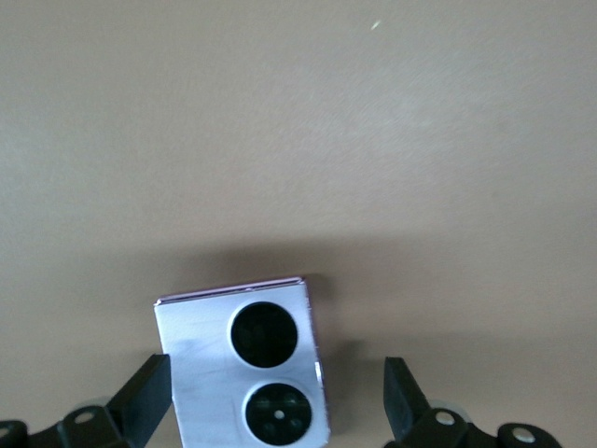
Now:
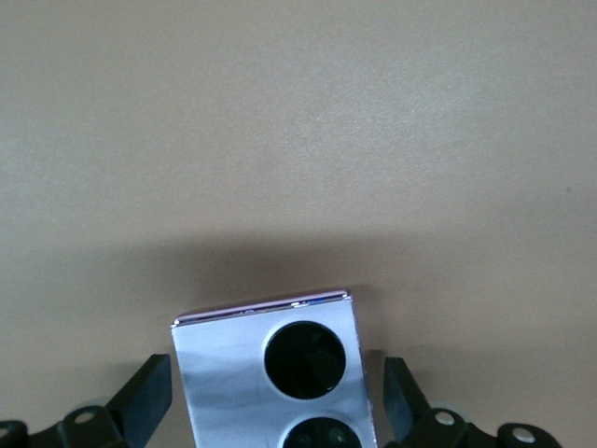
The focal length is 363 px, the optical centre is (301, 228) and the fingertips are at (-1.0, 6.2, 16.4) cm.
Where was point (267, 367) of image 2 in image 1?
[233, 340]
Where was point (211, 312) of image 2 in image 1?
[187, 293]
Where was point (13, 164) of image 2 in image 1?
[24, 167]
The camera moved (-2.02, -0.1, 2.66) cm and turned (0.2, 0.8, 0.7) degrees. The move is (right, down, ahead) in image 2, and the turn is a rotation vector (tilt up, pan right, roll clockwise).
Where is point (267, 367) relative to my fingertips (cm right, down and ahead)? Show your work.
Same point in image 1: (233, 340)
Lens distortion: small
With the camera's turn undone = (233, 340) rotated by (-0.2, -0.8, -0.7) degrees = (229, 343)
Disparity in x = 229 - 267 = -38 px
Pixels from centre = 229 - 301 = -72 px
Depth = (focal length * move right - pixels from centre * move ahead) / disparity = (363 * (-2.02) - (-72) * 2.66) / (-38) = (-733.26 - (-191.52)) / (-38) = -541.74 / (-38) = 14.3 cm
Right of the camera = (x - centre x) * depth / focal length = (267 - 301) * 14.3 / 363 = -1.3 cm
Down from the camera = (y - centre y) * depth / focal length = (367 - 228) * 14.3 / 363 = 5.5 cm
Offset = (right, down, depth) - fingertips = (-1.3, 5.5, 14.3) - (-1.0, 6.2, 16.4) = (-0.3, -0.7, -2.1) cm
Would closing now pinch that exact spot? yes
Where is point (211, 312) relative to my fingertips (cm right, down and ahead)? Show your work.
Same point in image 1: (187, 293)
Lens distortion: small
With the camera's turn undone = (187, 293) rotated by (-0.2, -0.8, -0.7) degrees = (182, 296)
Disparity in x = 182 - 211 = -29 px
Pixels from centre = 182 - 301 = -119 px
Depth = (focal length * move right - pixels from centre * move ahead) / disparity = (363 * (-2.02) - (-119) * 2.66) / (-29) = (-733.26 - (-316.54)) / (-29) = -416.72 / (-29) = 14.4 cm
Right of the camera = (x - centre x) * depth / focal length = (211 - 301) * 14.4 / 363 = -3.6 cm
Down from the camera = (y - centre y) * depth / focal length = (312 - 228) * 14.4 / 363 = 3.3 cm
Offset = (right, down, depth) - fingertips = (-3.6, 3.3, 14.4) - (-1.0, 6.2, 16.4) = (-2.6, -2.9, -2.0) cm
Would closing now pinch that exact spot? no
